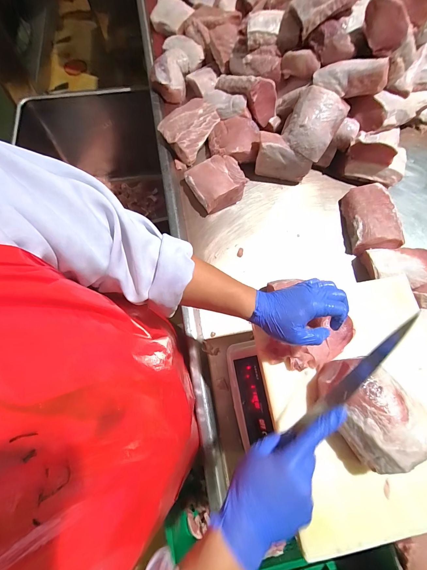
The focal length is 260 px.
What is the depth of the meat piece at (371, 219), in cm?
68.3
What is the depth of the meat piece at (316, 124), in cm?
65.9
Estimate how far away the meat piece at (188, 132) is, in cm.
75.7
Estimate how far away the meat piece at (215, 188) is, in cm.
70.8
